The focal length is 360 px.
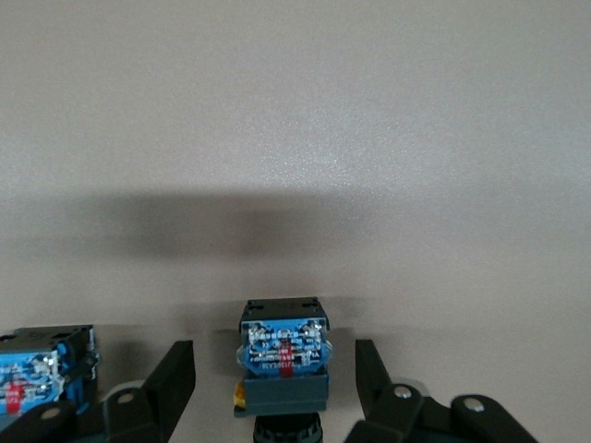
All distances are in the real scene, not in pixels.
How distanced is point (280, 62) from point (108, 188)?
0.092 metres

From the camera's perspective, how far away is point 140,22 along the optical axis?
0.485ft

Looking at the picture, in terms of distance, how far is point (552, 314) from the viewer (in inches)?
6.66

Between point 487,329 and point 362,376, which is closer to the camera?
point 362,376

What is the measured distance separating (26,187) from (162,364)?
9.6 centimetres

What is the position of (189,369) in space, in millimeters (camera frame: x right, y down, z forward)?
(-45, 61, 149)

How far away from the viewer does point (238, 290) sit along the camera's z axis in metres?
0.160

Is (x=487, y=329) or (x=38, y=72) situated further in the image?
(x=487, y=329)

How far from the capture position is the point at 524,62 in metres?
0.158

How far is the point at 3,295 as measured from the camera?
0.155 metres

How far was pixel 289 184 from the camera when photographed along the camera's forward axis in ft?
0.516

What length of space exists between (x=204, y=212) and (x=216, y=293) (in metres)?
0.036

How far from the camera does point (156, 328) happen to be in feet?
0.524

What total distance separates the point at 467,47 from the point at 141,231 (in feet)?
0.540

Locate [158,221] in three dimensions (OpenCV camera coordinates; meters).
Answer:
(-0.061, 0.000, 0.156)

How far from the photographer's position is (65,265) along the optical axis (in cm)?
15.5

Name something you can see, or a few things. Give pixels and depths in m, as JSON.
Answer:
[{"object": "yellow button", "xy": [282, 354], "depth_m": 0.136}, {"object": "table", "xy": [295, 138], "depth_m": 0.156}]
